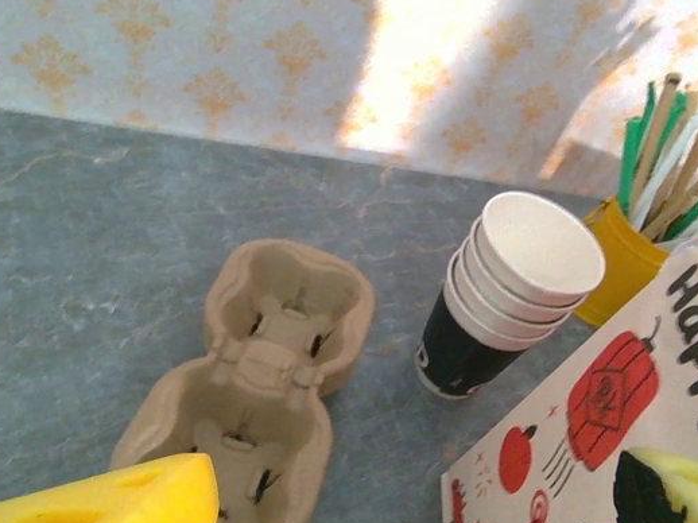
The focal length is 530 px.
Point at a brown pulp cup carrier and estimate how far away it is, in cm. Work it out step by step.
Pixel: (251, 388)
Endpoints: (185, 362), (330, 449)
Apparent span = √((330 - 185)² + (449 - 362)²) = 169 px
Physical span ≈ 9.8 cm
Distance = focal length · physical span / apparent span = 530 · 9.8 / 169 = 30.7 cm
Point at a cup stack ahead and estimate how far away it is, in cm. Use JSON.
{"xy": [501, 291], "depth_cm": 32.4}
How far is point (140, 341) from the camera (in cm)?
37.7
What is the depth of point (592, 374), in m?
0.24
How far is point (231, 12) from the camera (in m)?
0.48
